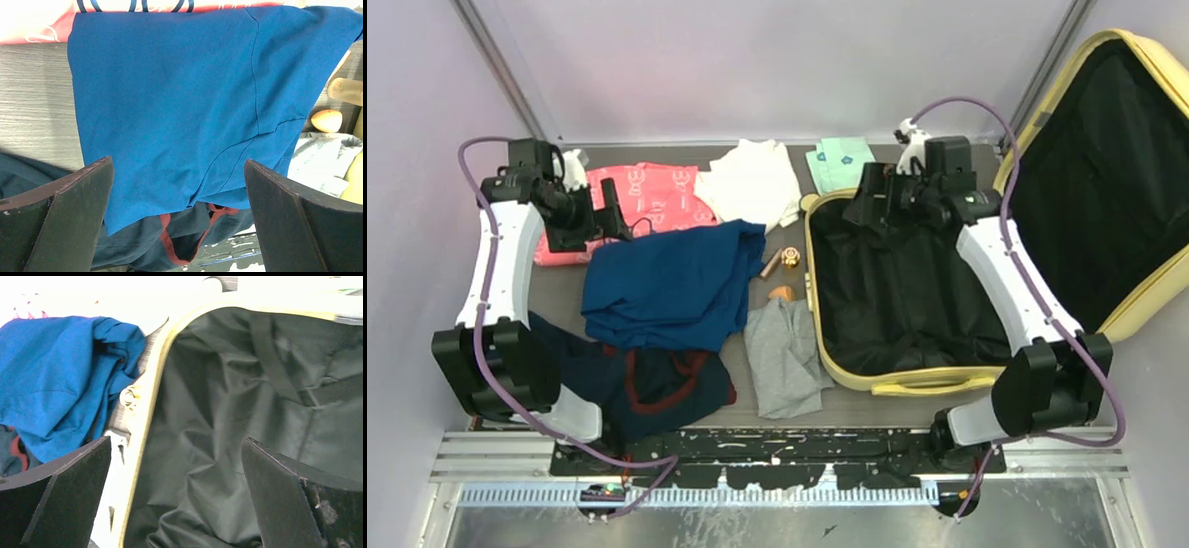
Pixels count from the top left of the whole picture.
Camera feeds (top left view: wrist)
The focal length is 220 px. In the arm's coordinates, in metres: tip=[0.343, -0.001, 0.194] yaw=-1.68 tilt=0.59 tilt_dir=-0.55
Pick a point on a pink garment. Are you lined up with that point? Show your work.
Pink garment: at (34, 28)
Where the gripper would land: (157, 127)
Gap right in the picture ~ -0.112 m
Gap up in the picture ~ 0.091 m
Picture right, in the arm's axes = (cos(yaw), sin(yaw)) = (cos(-1.68), sin(-1.68)) = (-0.109, -0.994)
Picture up, in the arm's axes = (-sin(yaw), cos(yaw)) = (0.994, -0.109)
Move = gap right * picture right + gap up * picture up = -0.112 * (-0.109, -0.994) + 0.091 * (0.994, -0.109) = (0.103, 0.101) m
Target = tip + move = (0.343, -0.001) + (0.103, 0.101) = (0.446, 0.100) m
Length of the move = sqrt(0.103**2 + 0.101**2) = 0.144 m
Lined up (within 0.02 m)? 0.144 >= 0.02, so no
